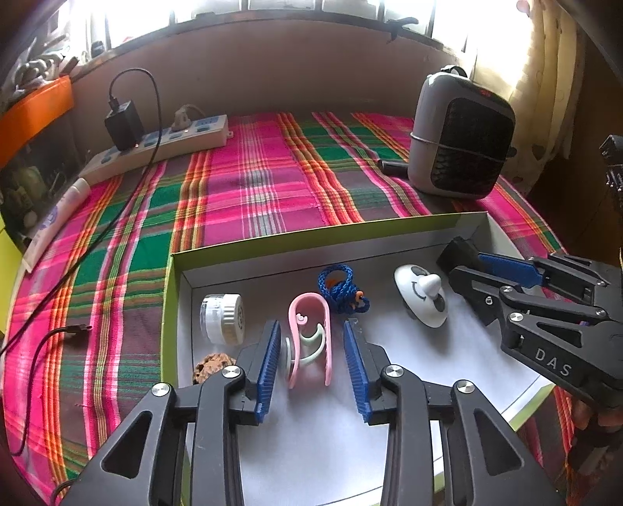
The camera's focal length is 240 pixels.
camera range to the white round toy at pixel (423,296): 12.6 centimeters
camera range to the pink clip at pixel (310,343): 11.5 centimeters
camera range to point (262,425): 10.0 centimeters
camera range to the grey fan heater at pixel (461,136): 16.6 centimeters
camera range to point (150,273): 15.1 centimeters
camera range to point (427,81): 15.1 centimeters
